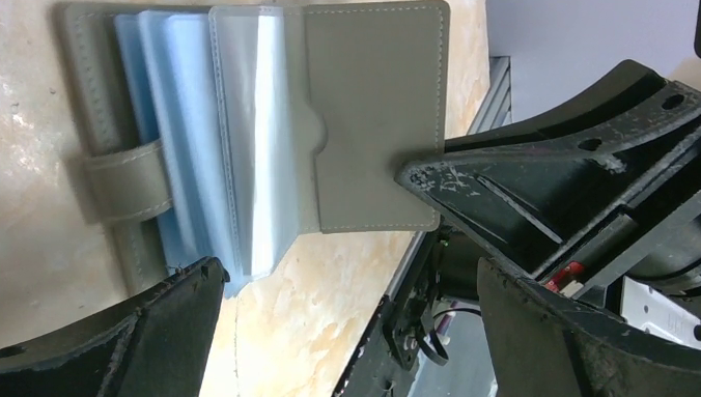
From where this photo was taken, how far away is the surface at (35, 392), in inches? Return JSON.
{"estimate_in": 2.3}

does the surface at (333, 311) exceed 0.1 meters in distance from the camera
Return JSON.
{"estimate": true}

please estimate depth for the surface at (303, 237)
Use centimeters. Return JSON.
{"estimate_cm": 23.7}

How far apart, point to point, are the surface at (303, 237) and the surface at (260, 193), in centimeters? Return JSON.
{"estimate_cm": 8.2}

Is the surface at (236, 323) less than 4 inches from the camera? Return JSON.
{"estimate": false}

